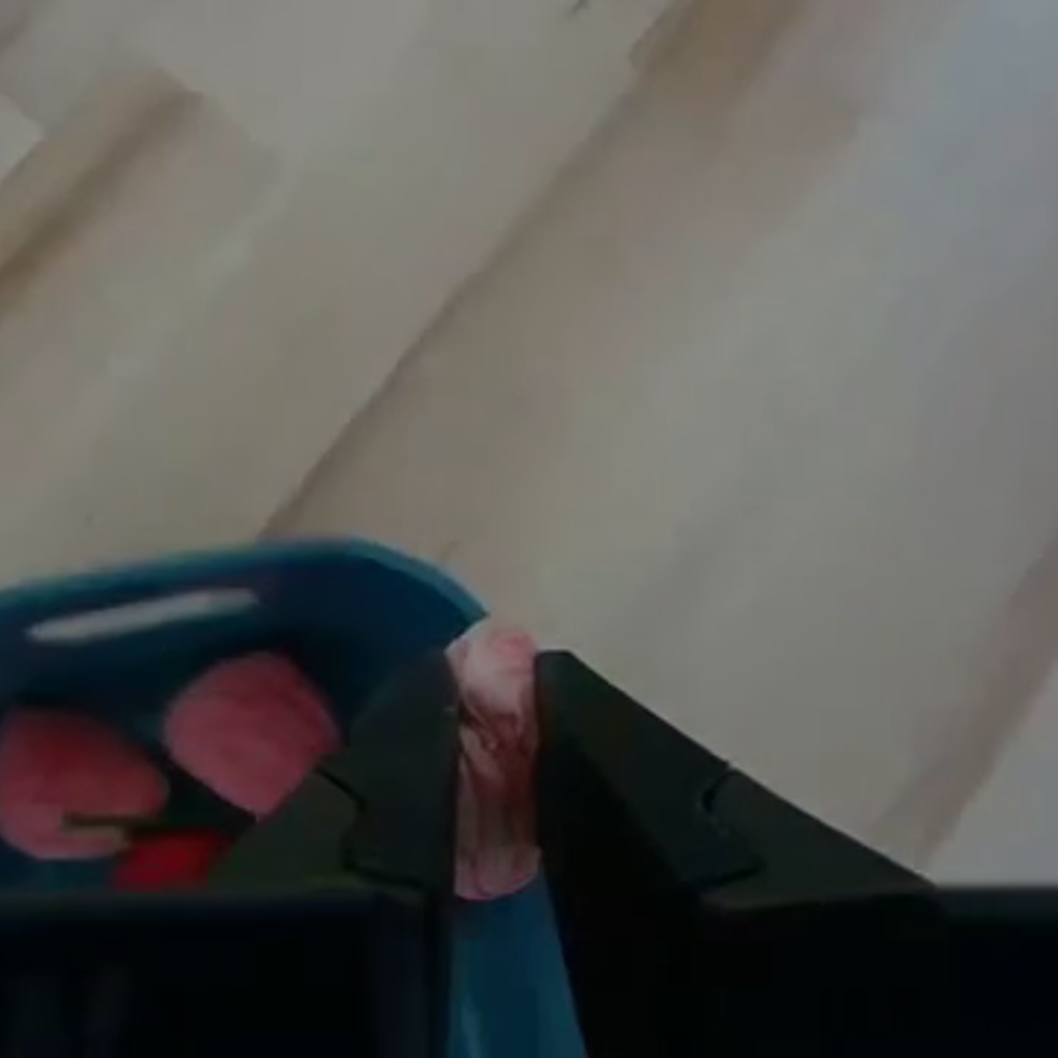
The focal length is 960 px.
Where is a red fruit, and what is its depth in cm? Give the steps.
Location: (66, 768)
Edge pixels: (76, 715), (76, 856)
Size in the image = 856 - 715 = 141 px
Actual size ~ 2.3 cm
Depth = focal length * actual size / size in the image = 960 * 2.3 / 141 = 15.7 cm
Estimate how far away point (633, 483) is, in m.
0.192
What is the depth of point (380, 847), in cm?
6.3
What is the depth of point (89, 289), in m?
0.198
